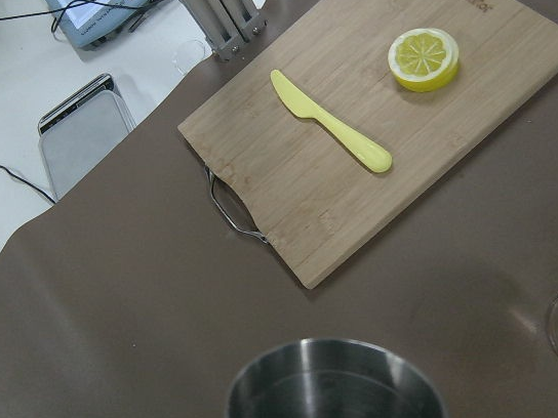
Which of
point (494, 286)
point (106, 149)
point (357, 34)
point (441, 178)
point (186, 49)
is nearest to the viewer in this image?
point (494, 286)

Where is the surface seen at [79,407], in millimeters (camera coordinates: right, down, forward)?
(-194, 193, 470)

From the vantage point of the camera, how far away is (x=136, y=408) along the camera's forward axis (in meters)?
0.450

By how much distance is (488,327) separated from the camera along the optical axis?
1.232 feet

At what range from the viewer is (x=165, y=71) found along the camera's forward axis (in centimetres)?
73.4

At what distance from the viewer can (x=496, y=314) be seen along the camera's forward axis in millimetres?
377

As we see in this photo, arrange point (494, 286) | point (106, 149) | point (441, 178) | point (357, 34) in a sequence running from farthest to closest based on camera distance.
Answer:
1. point (106, 149)
2. point (357, 34)
3. point (441, 178)
4. point (494, 286)

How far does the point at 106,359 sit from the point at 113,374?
1.8cm

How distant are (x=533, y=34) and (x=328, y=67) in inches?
7.55

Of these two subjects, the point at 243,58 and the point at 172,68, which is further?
the point at 172,68

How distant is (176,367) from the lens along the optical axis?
1.478ft

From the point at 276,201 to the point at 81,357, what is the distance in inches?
10.03

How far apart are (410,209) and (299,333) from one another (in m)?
0.149

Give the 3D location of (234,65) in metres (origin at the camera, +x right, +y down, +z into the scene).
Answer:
(-0.051, -0.166, 0.546)

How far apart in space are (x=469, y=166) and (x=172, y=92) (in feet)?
1.125

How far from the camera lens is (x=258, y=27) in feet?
1.792

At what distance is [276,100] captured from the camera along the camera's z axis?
0.497 meters

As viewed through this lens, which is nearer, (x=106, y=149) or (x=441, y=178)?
(x=441, y=178)

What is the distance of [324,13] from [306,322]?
0.327 metres

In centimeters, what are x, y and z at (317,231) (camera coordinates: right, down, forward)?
(3.5, 2.0, 43.3)

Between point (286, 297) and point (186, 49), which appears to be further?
point (186, 49)

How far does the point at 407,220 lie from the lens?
0.425 m

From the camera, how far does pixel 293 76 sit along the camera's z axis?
1.641 ft
